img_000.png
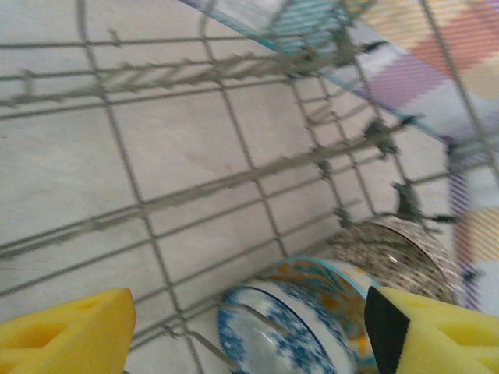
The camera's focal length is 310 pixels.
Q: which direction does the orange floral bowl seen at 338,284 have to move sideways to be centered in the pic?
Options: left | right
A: left
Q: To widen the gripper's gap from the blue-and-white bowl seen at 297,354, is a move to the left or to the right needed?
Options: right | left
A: left
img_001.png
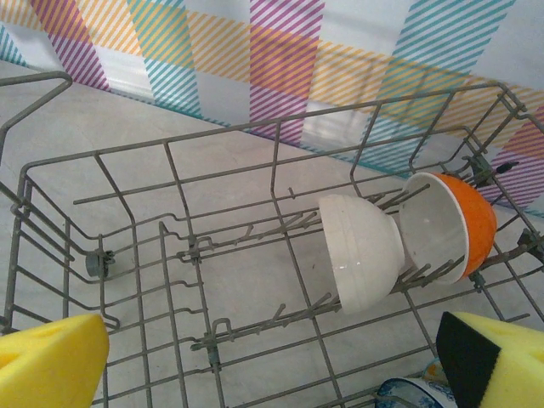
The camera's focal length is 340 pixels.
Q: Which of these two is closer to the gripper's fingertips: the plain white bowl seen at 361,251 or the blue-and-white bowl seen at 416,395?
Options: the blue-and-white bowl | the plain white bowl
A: the plain white bowl
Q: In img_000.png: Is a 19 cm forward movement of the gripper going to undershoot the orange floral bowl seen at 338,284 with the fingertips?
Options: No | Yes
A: No
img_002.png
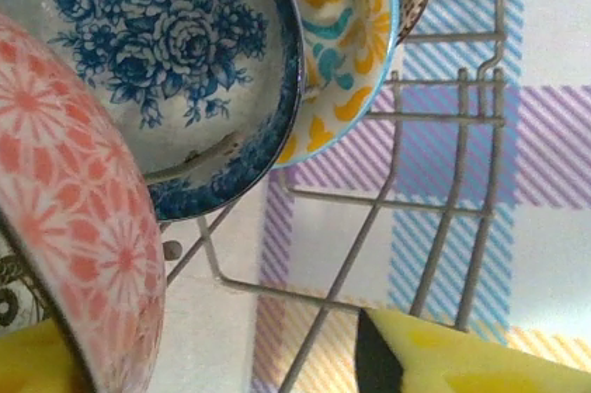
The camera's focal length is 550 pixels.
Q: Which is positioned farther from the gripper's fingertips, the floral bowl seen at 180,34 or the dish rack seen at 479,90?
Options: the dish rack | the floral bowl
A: the dish rack
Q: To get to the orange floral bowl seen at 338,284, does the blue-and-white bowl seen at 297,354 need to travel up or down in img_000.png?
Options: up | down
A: up
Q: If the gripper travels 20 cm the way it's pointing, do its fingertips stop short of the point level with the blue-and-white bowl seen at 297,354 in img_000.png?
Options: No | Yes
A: No
